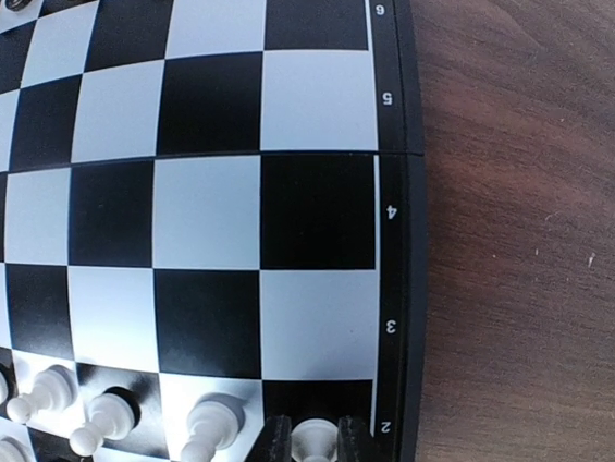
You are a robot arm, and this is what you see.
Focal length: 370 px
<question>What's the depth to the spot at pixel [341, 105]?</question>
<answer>Approximately 101 millimeters.</answer>
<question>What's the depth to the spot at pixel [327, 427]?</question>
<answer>Approximately 94 millimeters.</answer>
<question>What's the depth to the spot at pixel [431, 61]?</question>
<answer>Approximately 117 millimeters.</answer>
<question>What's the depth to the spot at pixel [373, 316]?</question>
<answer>Approximately 99 millimeters.</answer>
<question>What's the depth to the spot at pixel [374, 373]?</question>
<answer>Approximately 98 millimeters.</answer>
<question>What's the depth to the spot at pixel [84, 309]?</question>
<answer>Approximately 100 millimeters.</answer>
